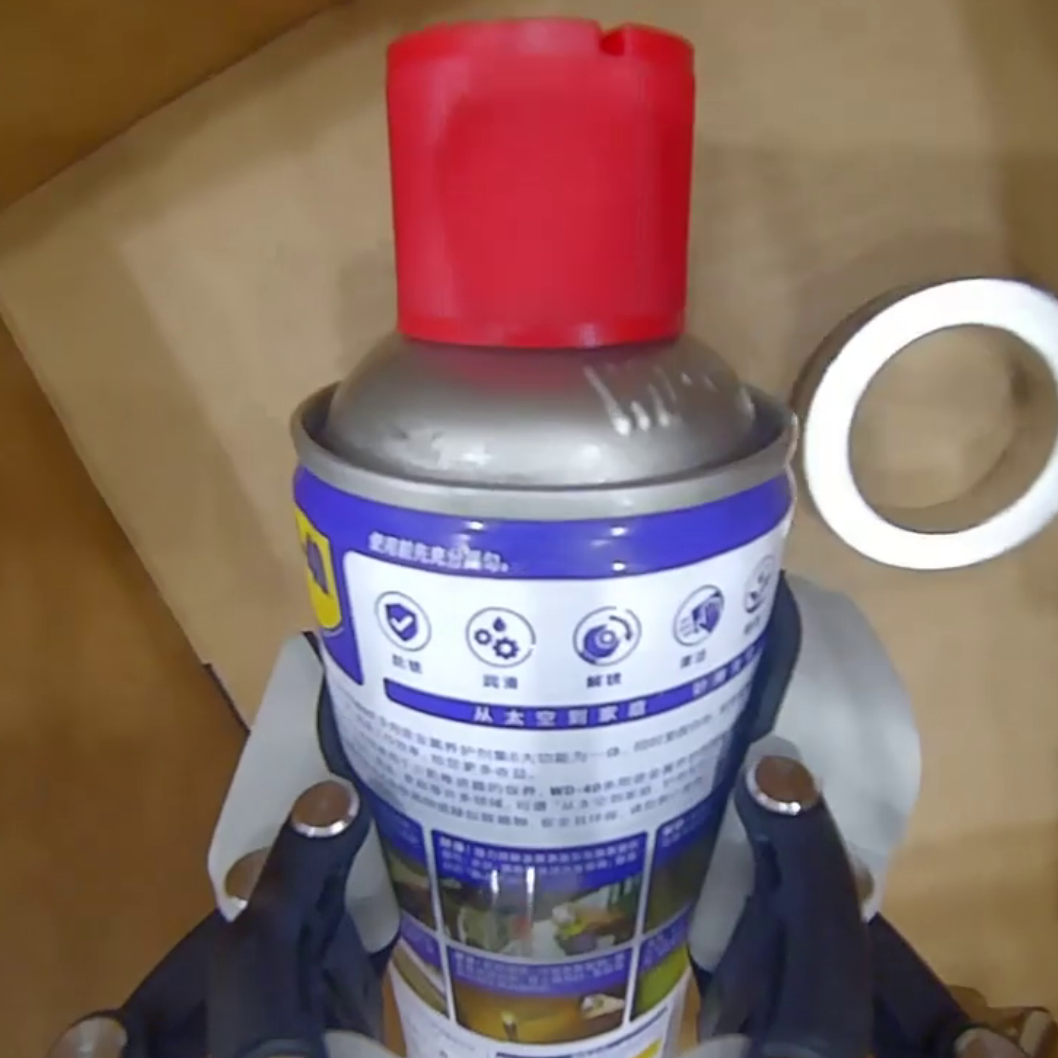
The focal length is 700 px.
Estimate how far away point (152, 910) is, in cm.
15.4
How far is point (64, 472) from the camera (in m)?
0.157
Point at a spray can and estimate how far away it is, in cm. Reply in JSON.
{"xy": [545, 502], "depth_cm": 6.8}
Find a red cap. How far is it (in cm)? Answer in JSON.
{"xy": [538, 139], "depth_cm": 6.4}
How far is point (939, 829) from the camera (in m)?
0.169
